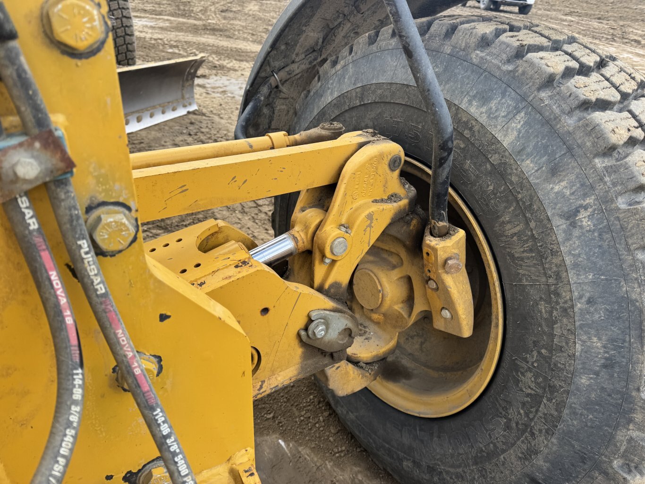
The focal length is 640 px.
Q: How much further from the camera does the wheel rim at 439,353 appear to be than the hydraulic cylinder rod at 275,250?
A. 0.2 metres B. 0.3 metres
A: B.
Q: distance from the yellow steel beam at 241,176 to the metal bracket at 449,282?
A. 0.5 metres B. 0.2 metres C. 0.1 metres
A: A.
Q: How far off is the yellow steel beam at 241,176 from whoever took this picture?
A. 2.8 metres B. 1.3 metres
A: B.
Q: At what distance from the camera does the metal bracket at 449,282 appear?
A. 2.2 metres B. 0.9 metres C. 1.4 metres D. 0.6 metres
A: C.
